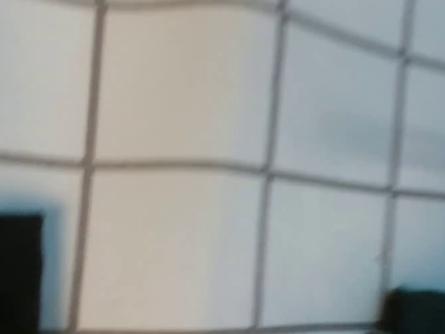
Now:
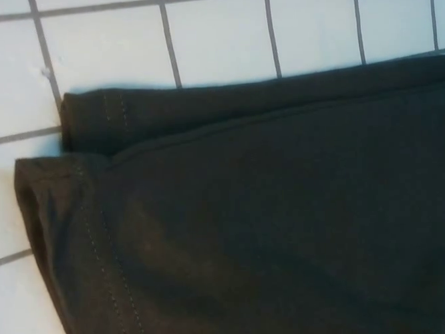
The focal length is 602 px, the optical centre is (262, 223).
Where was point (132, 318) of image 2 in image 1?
out of view
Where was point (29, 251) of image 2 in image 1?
out of view
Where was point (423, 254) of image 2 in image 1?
out of view
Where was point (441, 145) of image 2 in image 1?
out of view
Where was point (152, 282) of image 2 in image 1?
out of view
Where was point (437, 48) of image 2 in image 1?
out of view
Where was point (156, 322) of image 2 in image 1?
out of view
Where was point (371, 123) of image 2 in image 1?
out of view
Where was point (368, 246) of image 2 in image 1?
out of view
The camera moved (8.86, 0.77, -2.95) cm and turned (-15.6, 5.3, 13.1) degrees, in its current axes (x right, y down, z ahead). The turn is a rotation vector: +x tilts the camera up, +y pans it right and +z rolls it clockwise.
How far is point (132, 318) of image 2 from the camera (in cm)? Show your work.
Match in image 1: out of view, so can't triangulate
Depth ≈ 21.8 cm
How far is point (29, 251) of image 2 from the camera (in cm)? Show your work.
Match in image 1: out of view, so can't triangulate
Depth ≈ 20.4 cm
